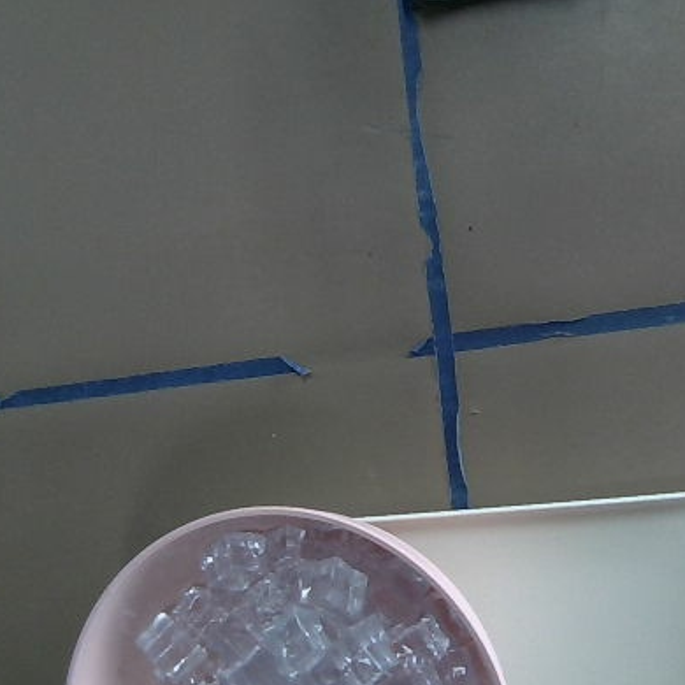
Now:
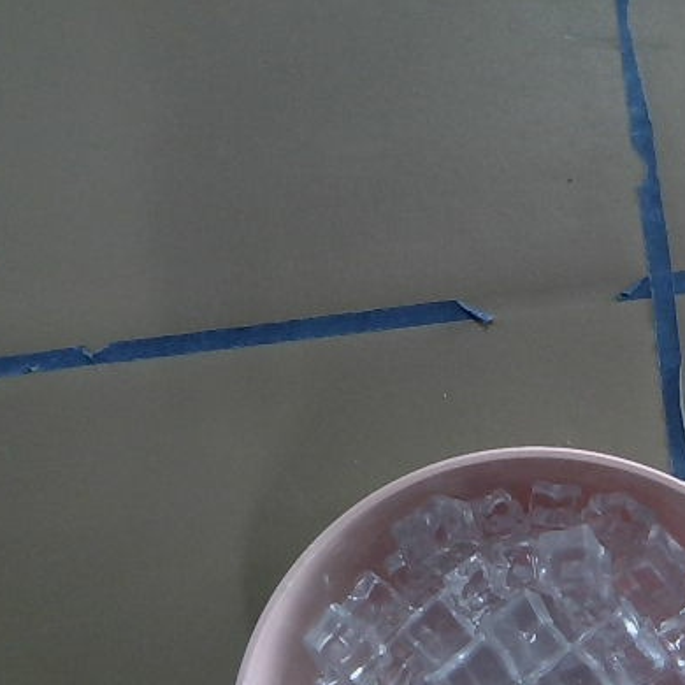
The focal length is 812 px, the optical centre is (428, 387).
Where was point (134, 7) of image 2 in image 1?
[20, 107]
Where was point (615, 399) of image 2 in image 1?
[407, 439]
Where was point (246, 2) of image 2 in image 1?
[108, 101]
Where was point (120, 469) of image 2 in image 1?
[27, 494]
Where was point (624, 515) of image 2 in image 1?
[372, 548]
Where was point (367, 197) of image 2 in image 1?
[209, 270]
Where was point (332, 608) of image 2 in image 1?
[162, 615]
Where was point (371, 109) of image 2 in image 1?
[210, 194]
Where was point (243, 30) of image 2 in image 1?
[106, 126]
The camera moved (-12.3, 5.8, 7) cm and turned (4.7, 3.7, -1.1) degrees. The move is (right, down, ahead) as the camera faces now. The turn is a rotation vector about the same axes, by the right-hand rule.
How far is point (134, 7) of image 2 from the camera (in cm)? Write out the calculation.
Match in image 1: (20, 107)
Lens distortion: small
Without the rotation = (20, 107) rotated by (-4.7, -3.7, 1.1) degrees = (-32, 163)
Parallax in x = -32 - 134 = -166 px
Pixels from centre = -32 - 428 = -460 px
Depth = (focal length * move right - pixels from centre * move ahead) / parallax = (812 * (-12.3) - (-460) * 7) / (-166) = (-9987.6 - (-3220)) / (-166) = -6767.6 / (-166) = 40.8 cm
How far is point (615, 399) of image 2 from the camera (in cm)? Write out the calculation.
Match in image 1: (407, 439)
Lens distortion: small
Without the rotation = (407, 439) rotated by (-4.7, -3.7, 1.1) degrees = (352, 506)
Parallax in x = 352 - 615 = -263 px
Pixels from centre = 352 - 428 = -76 px
Depth = (focal length * move right - pixels from centre * move ahead) / parallax = (812 * (-12.3) - (-76) * 7) / (-263) = (-9987.6 - (-532)) / (-263) = -9455.6 / (-263) = 36.0 cm
